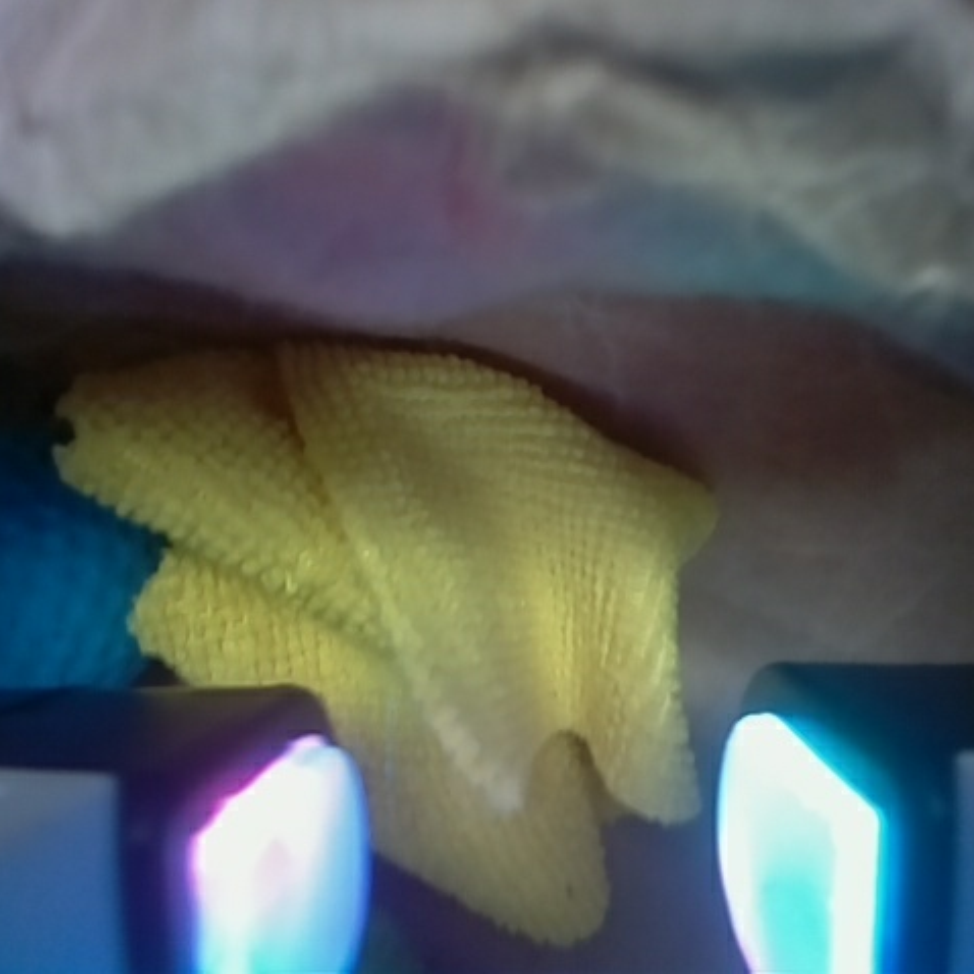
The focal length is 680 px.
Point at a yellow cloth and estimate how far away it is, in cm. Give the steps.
Pixel: (406, 536)
Opposite edges: (74, 390), (691, 760)
Size in the image = √((691 − 74)² + (760 − 390)²) = 719 px
Real size ≈ 7.9 cm
Depth = focal length × real size / size in the image = 680 × 7.9 / 719 = 7.5 cm
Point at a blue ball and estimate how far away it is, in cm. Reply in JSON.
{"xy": [13, 577], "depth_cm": 7.7}
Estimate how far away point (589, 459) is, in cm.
8.2
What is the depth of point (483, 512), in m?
0.080
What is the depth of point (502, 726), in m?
0.070
